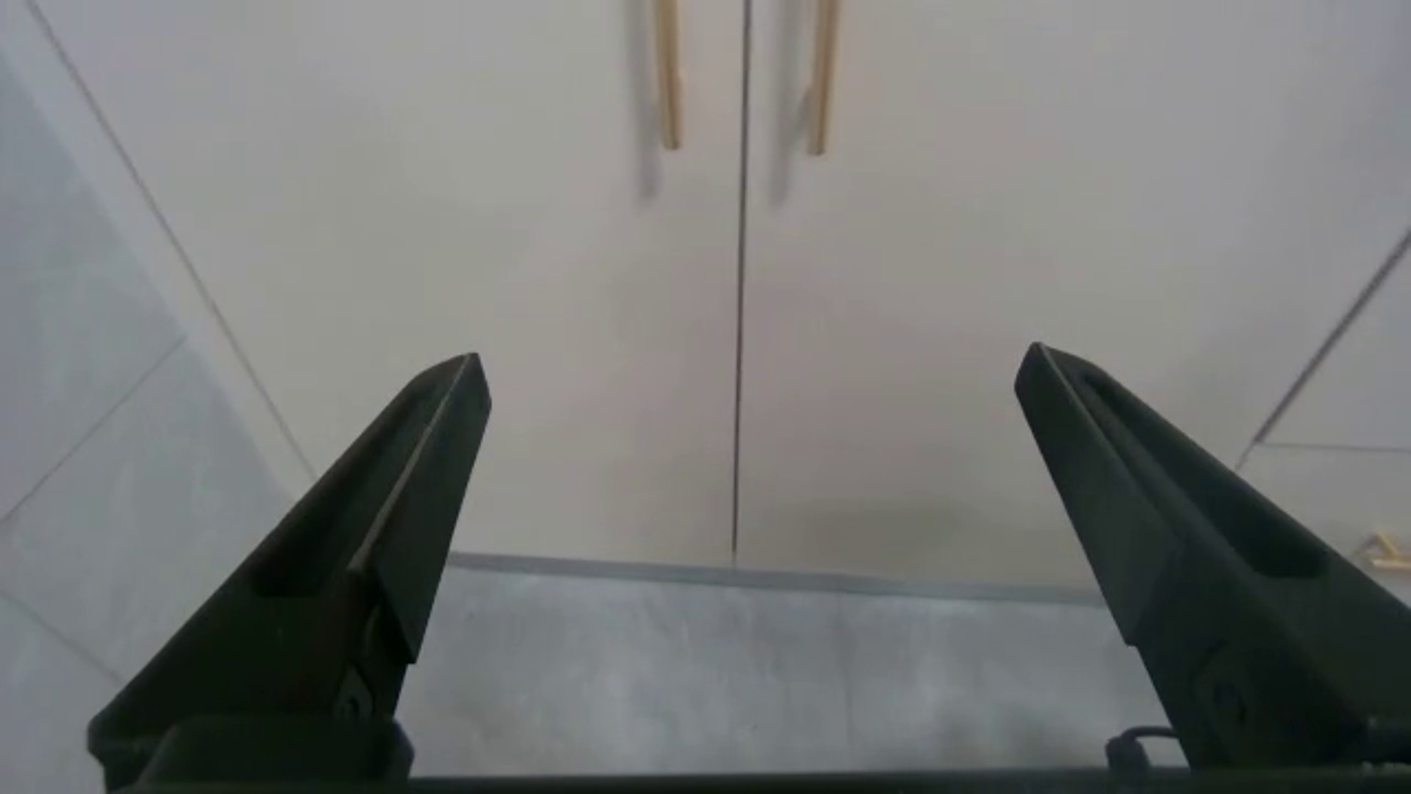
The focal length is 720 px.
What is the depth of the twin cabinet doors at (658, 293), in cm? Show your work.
True size ≈ 75.9 cm
Edges: (206, 293), (1359, 293)
Size in the image = 1359 - 206 = 1153 px
Depth = focal length × true size / size in the image = 720 × 75.9 / 1153 = 47.4 cm
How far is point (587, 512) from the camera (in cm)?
63.1
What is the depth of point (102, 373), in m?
0.467
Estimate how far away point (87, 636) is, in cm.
46.7
